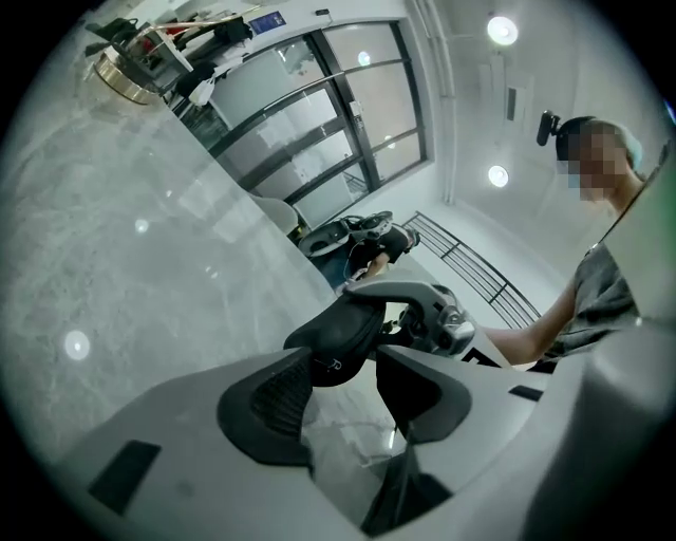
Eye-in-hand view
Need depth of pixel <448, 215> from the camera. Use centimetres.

405.1 centimetres

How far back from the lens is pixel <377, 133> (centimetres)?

276.5 centimetres

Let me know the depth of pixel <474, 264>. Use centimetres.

309.9 centimetres

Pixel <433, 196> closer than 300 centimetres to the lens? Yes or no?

no

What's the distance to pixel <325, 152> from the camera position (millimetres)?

2650 millimetres

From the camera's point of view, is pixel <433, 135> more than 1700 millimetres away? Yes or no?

yes

